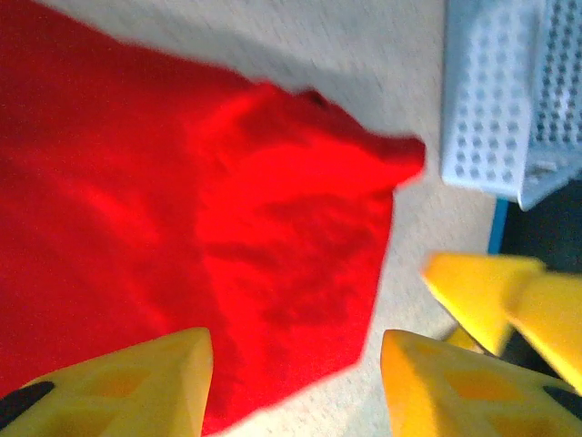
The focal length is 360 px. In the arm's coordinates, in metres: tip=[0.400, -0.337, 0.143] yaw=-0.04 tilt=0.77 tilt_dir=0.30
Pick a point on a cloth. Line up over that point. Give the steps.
Cloth: at (183, 209)
Going straight down, the gripper lands at: (148, 250)
Gap right in the image ≈ 0.017 m
Gap up in the image ≈ 0.019 m
Image right, in the arm's axes = (cos(yaw), sin(yaw)) = (cos(-0.04), sin(-0.04)) = (0.999, -0.040)
Image up, in the arm's axes = (-sin(yaw), cos(yaw)) = (0.040, 0.999)
Move = gap right * image right + gap up * image up = 0.017 * (0.999, -0.040) + 0.019 * (0.040, 0.999) = (0.018, 0.018) m
New position = tip + move = (0.400, -0.337) + (0.018, 0.018) = (0.418, -0.319) m
Distance to move = sqrt(0.018^2 + 0.018^2) = 0.025 m
Lined up to begin with (within 0.02 m)? 0.025 >= 0.02, so no
